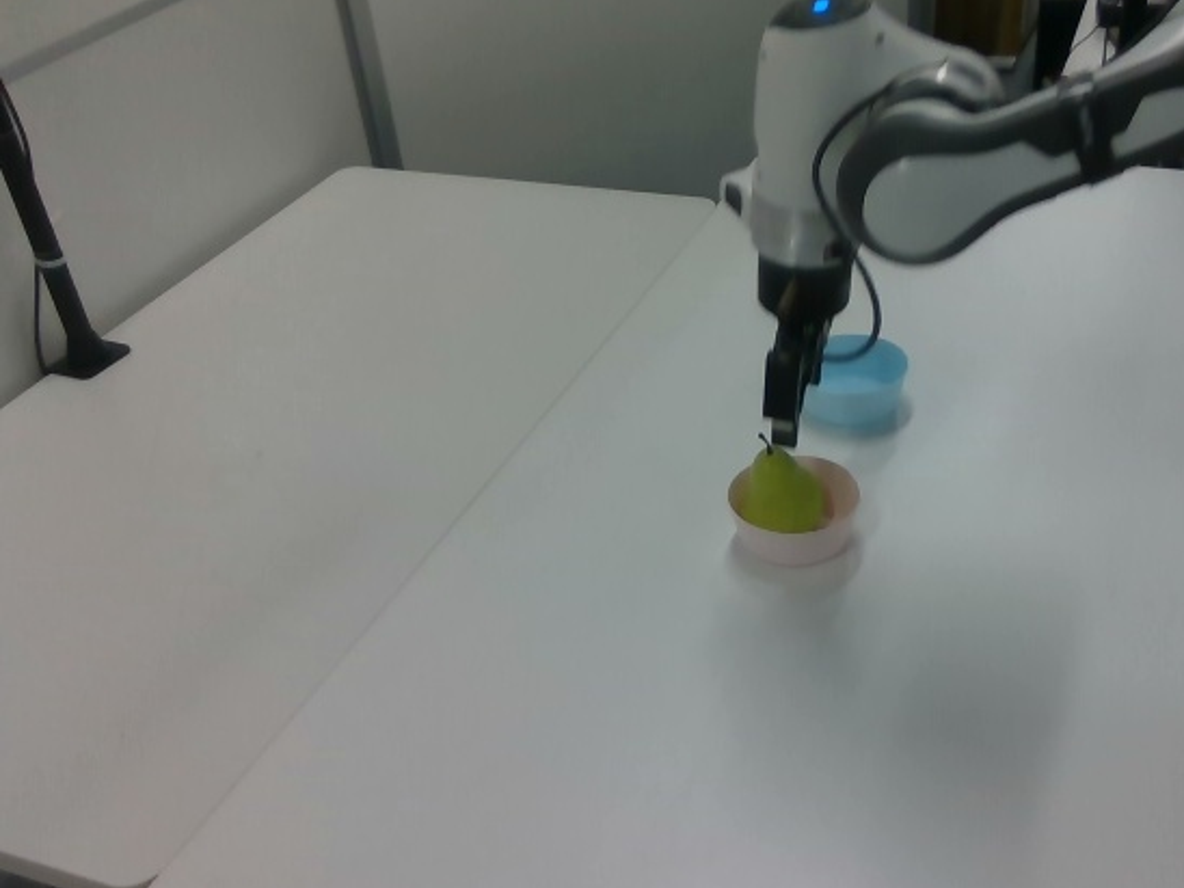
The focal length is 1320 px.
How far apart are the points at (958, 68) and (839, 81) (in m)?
0.083
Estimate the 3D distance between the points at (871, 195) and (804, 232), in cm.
12.7
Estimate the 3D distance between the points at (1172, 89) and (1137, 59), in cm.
2.9
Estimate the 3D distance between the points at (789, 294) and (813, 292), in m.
0.018
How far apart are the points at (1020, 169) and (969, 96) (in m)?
0.088
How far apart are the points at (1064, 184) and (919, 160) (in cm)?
9.2
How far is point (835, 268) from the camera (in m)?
1.006
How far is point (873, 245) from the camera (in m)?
0.874
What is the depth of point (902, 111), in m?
0.857
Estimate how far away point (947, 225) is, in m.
0.843
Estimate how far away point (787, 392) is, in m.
1.031
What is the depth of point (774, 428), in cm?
107.8
